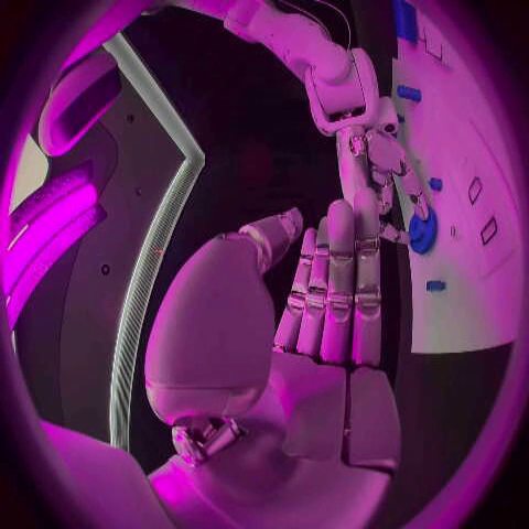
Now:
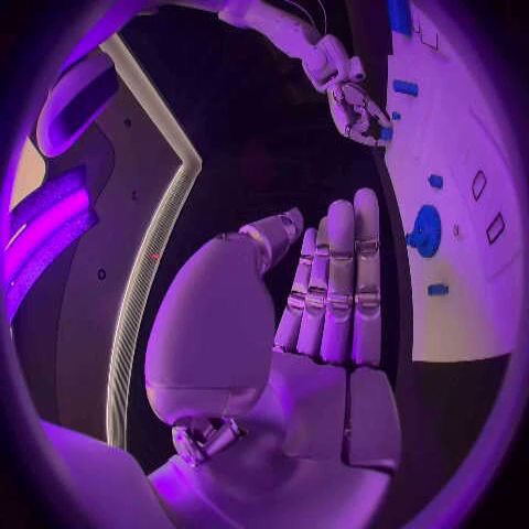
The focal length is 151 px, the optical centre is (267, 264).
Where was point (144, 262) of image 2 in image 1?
[148, 259]
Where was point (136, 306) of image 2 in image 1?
[139, 303]
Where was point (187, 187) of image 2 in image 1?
[190, 183]
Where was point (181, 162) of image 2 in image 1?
[184, 158]
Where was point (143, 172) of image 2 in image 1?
[146, 168]
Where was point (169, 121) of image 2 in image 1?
[172, 117]
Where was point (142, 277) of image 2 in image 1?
[146, 272]
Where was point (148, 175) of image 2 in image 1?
[151, 171]
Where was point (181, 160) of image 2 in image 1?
[184, 155]
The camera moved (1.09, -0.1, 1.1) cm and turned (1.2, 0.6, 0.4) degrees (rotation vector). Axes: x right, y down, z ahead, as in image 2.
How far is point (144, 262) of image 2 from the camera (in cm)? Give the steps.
In image 1: (148, 259)
Lens distortion: too large to triangulate
Estimated depth ≈ 102.7 cm
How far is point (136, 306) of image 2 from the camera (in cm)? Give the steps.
In image 1: (139, 303)
Lens distortion: too large to triangulate
Estimated depth ≈ 91.3 cm
